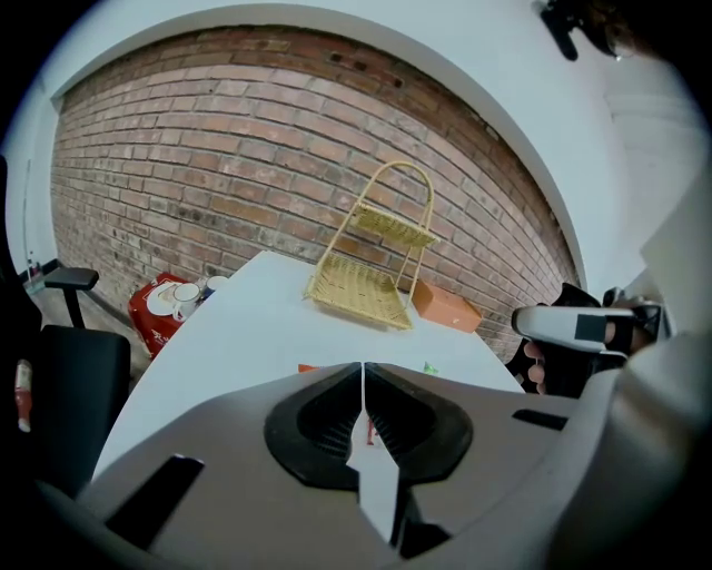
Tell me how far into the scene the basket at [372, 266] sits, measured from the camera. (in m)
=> About 0.556 metres.
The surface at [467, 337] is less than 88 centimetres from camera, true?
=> Yes.
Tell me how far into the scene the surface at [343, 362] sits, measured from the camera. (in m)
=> About 0.248 metres.
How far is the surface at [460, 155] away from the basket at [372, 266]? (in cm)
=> About 48.0 centimetres.
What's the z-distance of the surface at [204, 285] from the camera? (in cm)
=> About 40.3 centimetres.
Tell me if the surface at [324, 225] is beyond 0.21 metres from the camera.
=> Yes.
